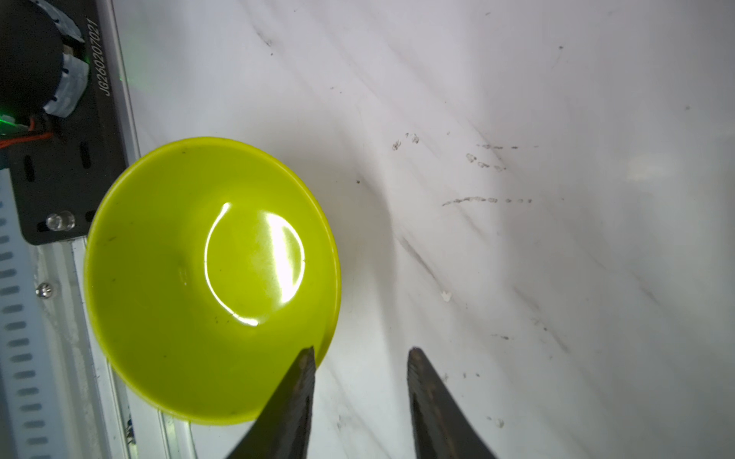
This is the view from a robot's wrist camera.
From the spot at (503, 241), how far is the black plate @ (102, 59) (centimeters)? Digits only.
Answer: 26.5
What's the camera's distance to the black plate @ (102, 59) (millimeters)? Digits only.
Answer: 160
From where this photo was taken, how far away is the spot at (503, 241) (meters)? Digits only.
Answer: 0.146
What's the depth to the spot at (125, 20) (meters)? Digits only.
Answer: 0.161
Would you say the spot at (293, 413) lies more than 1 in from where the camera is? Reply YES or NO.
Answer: YES.
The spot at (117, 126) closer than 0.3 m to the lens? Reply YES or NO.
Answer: YES.
